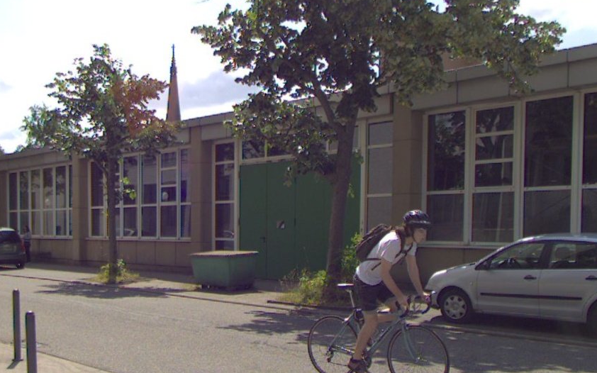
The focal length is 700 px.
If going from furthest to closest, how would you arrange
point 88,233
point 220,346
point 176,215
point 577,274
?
1. point 88,233
2. point 176,215
3. point 577,274
4. point 220,346

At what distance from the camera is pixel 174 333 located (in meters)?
10.1

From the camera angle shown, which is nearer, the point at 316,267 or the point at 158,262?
the point at 316,267

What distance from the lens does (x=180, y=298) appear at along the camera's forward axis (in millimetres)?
14977

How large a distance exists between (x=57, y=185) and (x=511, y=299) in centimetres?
2363

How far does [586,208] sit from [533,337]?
24.4ft

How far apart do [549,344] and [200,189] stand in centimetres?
1435

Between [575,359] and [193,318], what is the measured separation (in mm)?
5732

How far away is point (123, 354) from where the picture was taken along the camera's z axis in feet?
27.9

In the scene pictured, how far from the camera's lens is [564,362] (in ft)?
28.2

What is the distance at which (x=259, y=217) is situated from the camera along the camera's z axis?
2125 centimetres

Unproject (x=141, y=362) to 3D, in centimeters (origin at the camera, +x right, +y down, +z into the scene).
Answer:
(-189, 202, 809)

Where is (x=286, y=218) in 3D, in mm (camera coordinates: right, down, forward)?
(-414, 891, 20555)

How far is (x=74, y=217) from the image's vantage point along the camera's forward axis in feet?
90.2

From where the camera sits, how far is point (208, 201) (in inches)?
896

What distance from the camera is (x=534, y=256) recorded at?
37.4 ft

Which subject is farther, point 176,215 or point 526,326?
point 176,215

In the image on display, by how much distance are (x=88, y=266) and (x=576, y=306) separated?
56.9 ft

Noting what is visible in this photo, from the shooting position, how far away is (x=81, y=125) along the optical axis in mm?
19856

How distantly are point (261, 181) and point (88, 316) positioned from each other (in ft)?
34.0

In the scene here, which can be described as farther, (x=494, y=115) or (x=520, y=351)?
(x=494, y=115)

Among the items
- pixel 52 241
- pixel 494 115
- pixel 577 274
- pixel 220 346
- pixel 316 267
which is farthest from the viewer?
pixel 52 241

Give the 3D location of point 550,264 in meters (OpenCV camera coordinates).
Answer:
(3.76, 1.17, 11.29)
